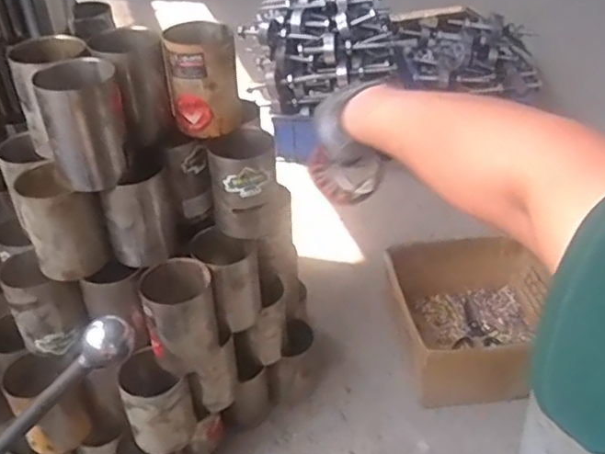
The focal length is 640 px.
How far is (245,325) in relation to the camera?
3.091 feet

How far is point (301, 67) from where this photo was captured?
162.9 centimetres

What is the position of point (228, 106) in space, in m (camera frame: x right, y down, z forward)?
(-0.097, -0.159, 0.847)

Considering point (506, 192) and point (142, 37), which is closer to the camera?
point (506, 192)

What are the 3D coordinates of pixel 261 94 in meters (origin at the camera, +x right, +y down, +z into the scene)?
(-0.112, -0.365, 1.766)

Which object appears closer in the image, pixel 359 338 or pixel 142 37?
pixel 142 37

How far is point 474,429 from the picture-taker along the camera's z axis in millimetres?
1065

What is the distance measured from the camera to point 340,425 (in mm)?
1104

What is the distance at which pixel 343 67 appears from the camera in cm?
159.3

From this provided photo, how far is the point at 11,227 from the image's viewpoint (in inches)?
35.26

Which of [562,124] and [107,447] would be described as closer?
[562,124]

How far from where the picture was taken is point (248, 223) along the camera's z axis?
0.906 m

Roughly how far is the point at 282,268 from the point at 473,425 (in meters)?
0.418

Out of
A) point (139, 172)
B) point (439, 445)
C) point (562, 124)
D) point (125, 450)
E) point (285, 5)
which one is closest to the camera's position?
point (562, 124)

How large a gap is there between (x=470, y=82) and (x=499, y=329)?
787mm

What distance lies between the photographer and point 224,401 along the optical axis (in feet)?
3.172

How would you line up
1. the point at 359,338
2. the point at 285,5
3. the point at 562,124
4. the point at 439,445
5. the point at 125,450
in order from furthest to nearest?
the point at 285,5
the point at 359,338
the point at 439,445
the point at 125,450
the point at 562,124

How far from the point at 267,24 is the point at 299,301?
2.536ft

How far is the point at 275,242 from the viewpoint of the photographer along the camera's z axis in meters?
0.991

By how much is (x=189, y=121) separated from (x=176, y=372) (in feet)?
1.135

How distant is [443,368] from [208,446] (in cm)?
39.3

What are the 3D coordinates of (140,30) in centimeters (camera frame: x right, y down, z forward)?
(-21.0, -25.5, 83.7)

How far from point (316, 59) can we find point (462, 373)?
0.907m
